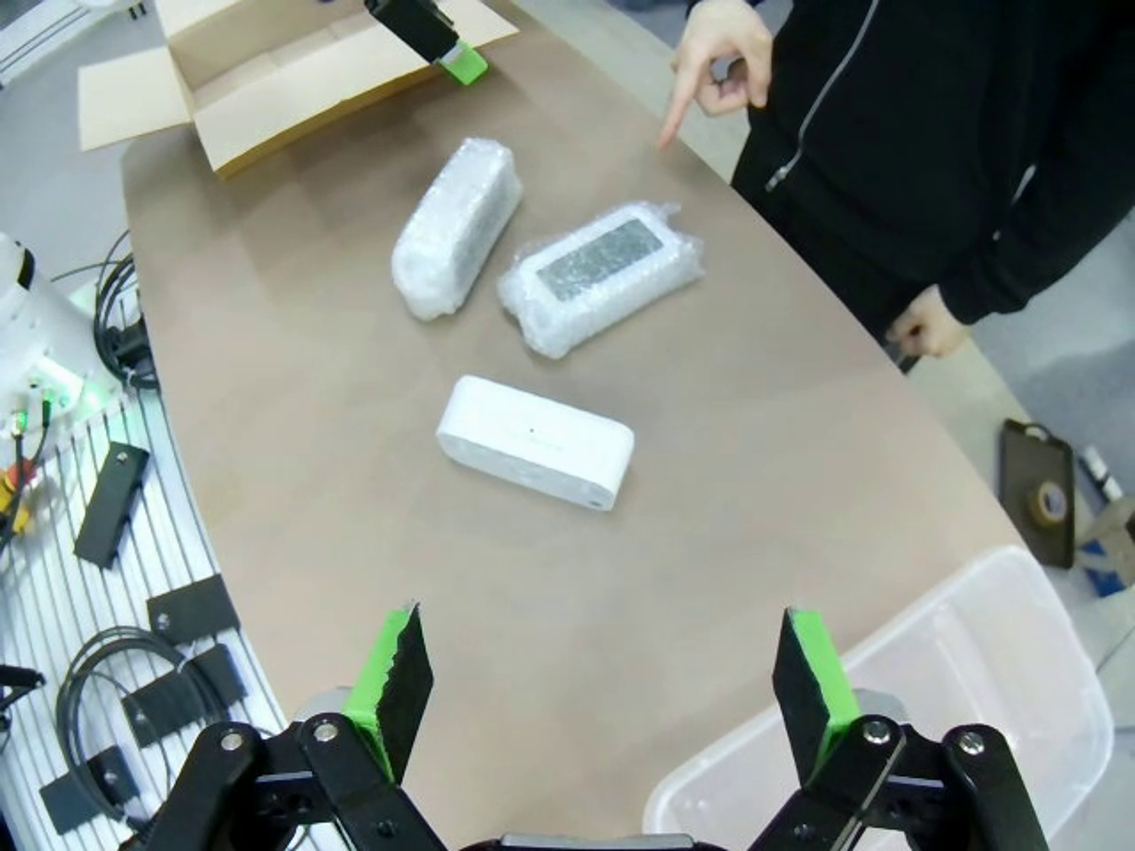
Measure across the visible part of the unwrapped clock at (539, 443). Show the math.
Actual size ~ 13.2 cm
Endpoints: (444, 412), (626, 472)
Size in pixels = sqrt((626 - 444)**2 + (472 - 412)**2) = 192 px
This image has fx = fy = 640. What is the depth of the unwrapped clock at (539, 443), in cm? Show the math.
Depth = focal length * actual size / size in pixels = 640 * 13.2 / 192 = 44.0 cm
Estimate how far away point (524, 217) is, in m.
0.603
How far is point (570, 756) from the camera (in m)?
0.416
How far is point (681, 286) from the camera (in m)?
0.573
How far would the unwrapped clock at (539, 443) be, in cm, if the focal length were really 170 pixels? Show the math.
Depth = focal length * actual size / size in pixels = 170 * 13.2 / 192 = 11.7 cm
